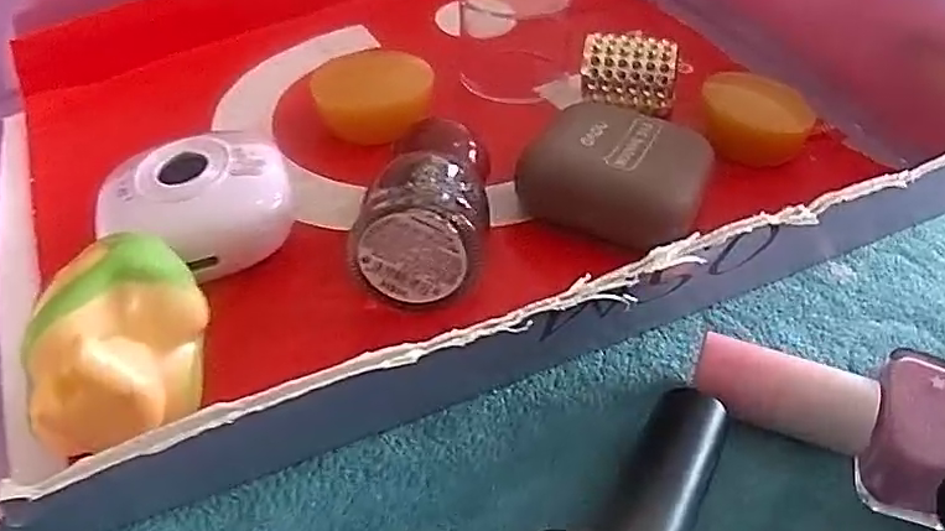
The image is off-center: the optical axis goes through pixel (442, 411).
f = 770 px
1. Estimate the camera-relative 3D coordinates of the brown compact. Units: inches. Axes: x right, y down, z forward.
(1.6, -1.9, 7.1)
